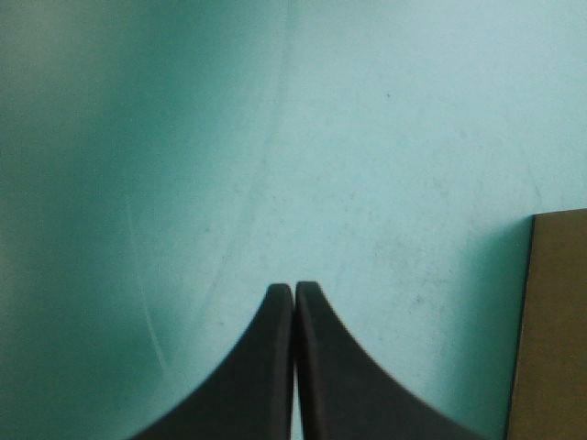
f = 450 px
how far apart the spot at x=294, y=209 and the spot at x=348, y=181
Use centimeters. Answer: 4.7 cm
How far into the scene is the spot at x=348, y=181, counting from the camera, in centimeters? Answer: 30.8 cm
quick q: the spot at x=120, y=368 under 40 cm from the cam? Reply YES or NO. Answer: YES
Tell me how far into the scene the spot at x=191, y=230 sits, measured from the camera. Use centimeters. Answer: 25.8 cm
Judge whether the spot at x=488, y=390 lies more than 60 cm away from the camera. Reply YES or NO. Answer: NO
